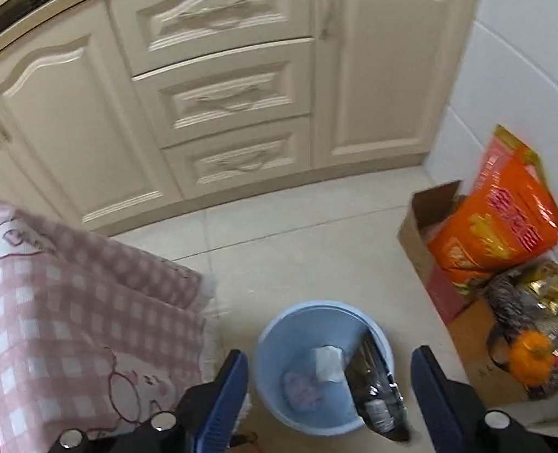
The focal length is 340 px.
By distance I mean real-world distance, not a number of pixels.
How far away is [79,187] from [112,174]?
11.7 cm

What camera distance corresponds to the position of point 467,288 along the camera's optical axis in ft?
2.46

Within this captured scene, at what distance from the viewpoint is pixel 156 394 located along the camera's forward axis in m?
0.21

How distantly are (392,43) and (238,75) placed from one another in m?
0.37

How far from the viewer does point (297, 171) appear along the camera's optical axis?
1.02 meters

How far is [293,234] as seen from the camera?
999mm

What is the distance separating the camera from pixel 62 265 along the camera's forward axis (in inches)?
8.15

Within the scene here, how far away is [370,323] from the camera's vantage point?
0.56 m

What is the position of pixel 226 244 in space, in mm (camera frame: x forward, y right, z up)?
(1005, -159, -51)

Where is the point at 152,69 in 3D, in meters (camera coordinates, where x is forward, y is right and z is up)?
(0.643, -0.284, 0.347)

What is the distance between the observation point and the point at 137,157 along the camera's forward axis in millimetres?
828

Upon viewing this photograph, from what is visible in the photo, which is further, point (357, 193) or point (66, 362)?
point (357, 193)

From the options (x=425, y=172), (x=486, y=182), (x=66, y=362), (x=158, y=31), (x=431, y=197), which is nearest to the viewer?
(x=66, y=362)

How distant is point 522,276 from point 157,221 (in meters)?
1.05

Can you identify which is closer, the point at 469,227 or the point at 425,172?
the point at 469,227

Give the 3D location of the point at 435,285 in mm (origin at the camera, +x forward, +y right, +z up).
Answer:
(763, 389, -142)

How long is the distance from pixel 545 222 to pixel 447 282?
270 mm

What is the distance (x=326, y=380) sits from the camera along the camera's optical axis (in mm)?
715

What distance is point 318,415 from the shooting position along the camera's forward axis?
66.0 cm

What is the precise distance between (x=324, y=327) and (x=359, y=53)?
0.64m

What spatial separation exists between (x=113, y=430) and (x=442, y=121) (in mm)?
1073

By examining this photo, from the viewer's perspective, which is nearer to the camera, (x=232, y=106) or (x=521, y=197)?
(x=521, y=197)

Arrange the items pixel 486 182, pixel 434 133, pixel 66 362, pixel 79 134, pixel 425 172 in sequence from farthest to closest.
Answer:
pixel 425 172 → pixel 434 133 → pixel 79 134 → pixel 486 182 → pixel 66 362
